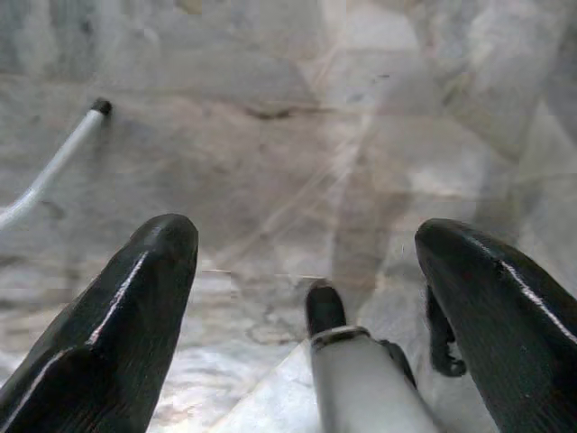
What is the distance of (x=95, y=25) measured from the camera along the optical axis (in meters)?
0.649

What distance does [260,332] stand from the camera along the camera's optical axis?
2.090ft

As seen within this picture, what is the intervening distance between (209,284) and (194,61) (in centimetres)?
39.9

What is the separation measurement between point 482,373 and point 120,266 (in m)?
0.071

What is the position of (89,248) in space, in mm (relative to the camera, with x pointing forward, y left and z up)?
(619, 346, -53)

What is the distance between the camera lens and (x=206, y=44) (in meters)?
0.663

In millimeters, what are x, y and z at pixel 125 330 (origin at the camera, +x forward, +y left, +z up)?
(60, 28, -19)

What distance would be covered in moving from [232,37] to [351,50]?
223 millimetres

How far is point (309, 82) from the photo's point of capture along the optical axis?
0.680m

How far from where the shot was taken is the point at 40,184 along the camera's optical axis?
1.730 ft

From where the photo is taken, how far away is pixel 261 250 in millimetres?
649

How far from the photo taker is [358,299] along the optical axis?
658 mm

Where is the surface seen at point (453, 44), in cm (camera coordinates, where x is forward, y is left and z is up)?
(72.4, -31.6, 34.1)

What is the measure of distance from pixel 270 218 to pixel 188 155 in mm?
183

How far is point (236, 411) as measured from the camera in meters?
0.623

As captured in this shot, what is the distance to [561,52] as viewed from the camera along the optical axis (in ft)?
2.578

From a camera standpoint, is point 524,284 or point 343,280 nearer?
point 524,284

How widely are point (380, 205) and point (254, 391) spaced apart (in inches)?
15.56

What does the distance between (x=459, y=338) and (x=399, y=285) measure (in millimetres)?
617

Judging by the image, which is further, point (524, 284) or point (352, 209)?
point (352, 209)
